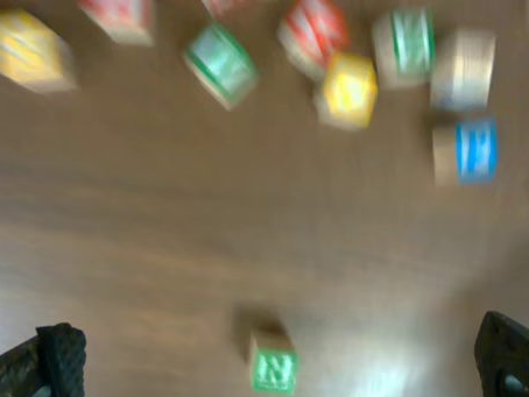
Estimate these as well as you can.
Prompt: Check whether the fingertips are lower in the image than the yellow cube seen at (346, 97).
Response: Yes.

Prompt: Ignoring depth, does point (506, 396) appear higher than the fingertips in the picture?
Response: No.

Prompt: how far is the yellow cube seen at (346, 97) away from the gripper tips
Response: Roughly 0.211 m.

